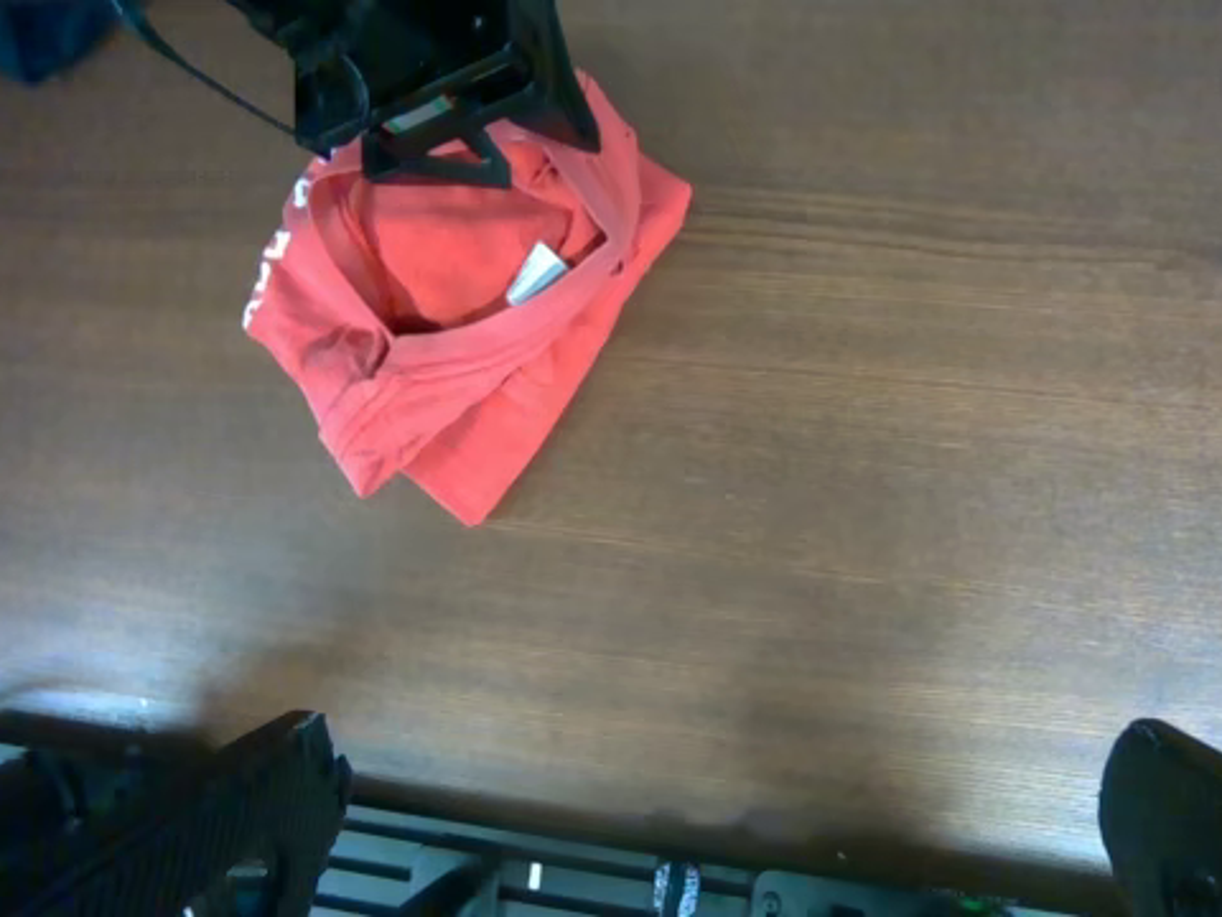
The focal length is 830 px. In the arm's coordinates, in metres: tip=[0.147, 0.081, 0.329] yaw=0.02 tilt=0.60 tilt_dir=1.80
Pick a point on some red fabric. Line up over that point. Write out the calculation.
Red fabric: at (439, 370)
Spot straight below the gripper: (816, 627)
Offset right in the picture ≈ -0.182 m
Offset up in the picture ≈ 0.126 m
Picture right, in the arm's axes = (cos(yaw), sin(yaw)) = (cos(0.02), sin(0.02)) = (1.000, 0.020)
Picture up, in the arm's axes = (-sin(yaw), cos(yaw)) = (-0.020, 1.000)
Move = offset right · picture right + offset up · picture up = -0.182 · (1.000, 0.020) + 0.126 · (-0.020, 1.000) = (-0.185, 0.122) m
Target = tip + move = (0.147, 0.081) + (-0.185, 0.122) = (-0.038, 0.203) m
Distance to move = √((-0.185)² + 0.122²) = 0.222 m
Already lined up (within 0.02 m)? 0.222 ≥ 0.02, so no
